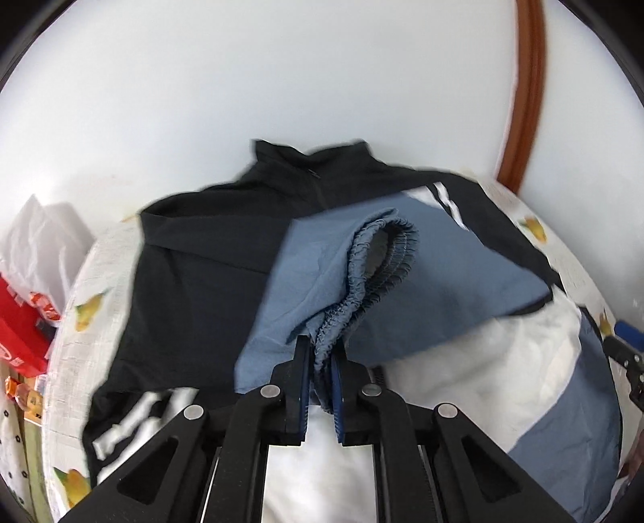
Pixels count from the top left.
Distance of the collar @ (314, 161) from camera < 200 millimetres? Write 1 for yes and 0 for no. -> 0
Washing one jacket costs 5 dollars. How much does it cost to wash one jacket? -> It costs 5 dollars to wash one jacket.
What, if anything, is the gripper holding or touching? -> The gripper is holding a piece of blue-grey fabric.
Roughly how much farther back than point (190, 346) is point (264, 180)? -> ~150 millimetres
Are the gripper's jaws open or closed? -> The gripper is closed, with its jaws pinched around something.
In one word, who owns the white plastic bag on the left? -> Unknown
